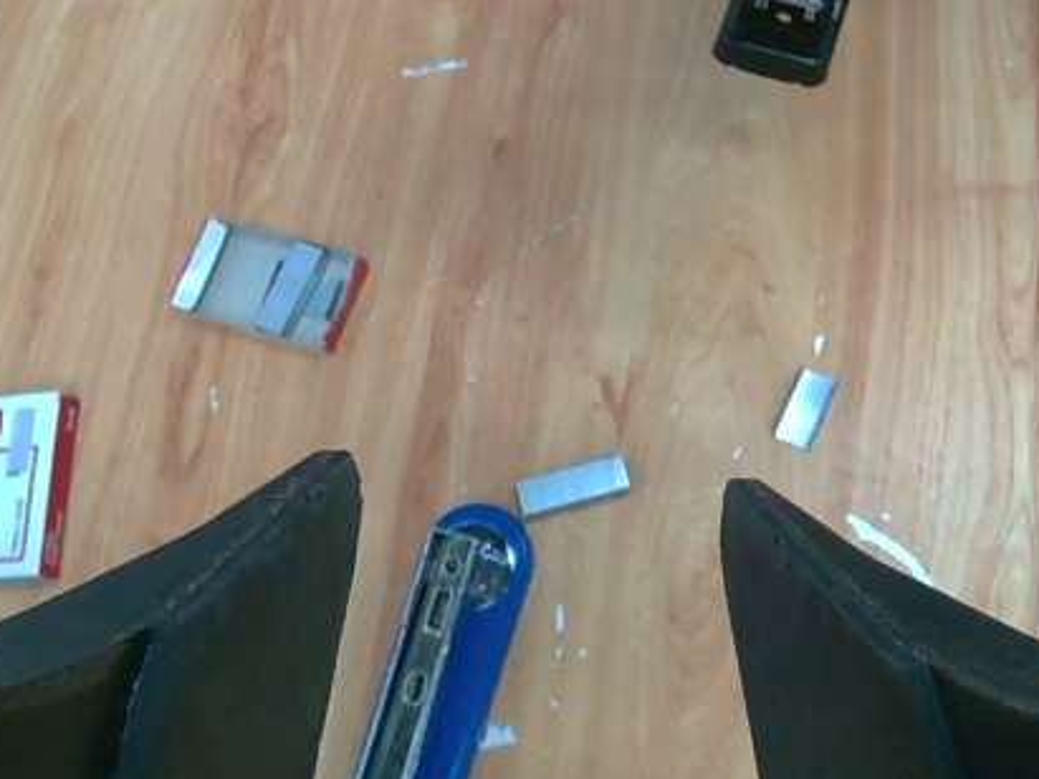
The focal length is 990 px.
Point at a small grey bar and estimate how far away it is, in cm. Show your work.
Pixel: (590, 481)
Opposite edges: (518, 500), (628, 471)
Apparent span = sqrt((628 - 518)^2 + (500 - 471)^2) = 114 px
Real span ≈ 3.8 cm
Depth = focal length * real span / apparent span = 990 * 3.8 / 114 = 33.0 cm
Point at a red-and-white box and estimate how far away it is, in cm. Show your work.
Pixel: (16, 464)
Opposite edges: (1, 579), (25, 396)
Apparent span = sqrt((25 - 1)^2 + (579 - 396)^2) = 185 px
Real span ≈ 6.8 cm
Depth = focal length * real span / apparent span = 990 * 6.8 / 185 = 36.4 cm
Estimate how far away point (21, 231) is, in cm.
40.9
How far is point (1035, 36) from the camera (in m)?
0.355
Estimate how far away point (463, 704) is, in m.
0.309
